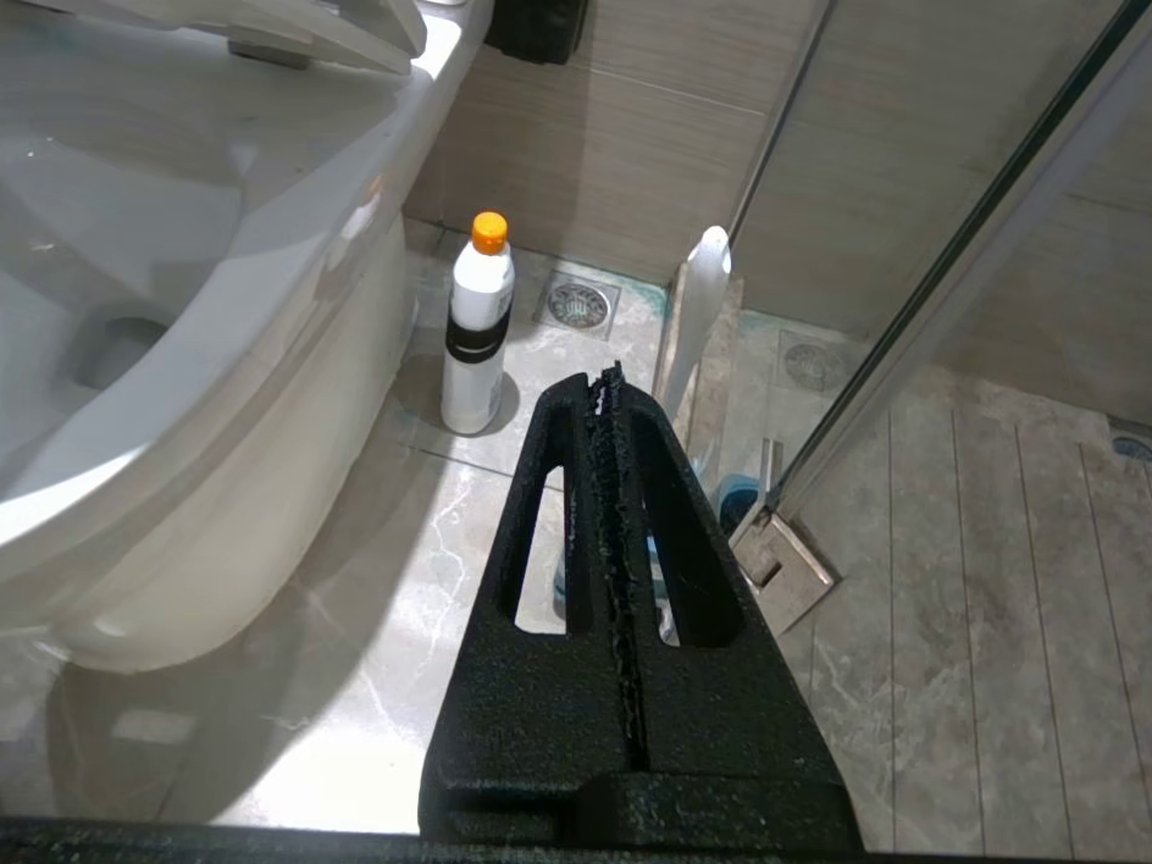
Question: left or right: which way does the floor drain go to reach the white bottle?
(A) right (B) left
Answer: (B)

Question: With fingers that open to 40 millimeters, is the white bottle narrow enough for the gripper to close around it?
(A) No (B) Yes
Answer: (A)

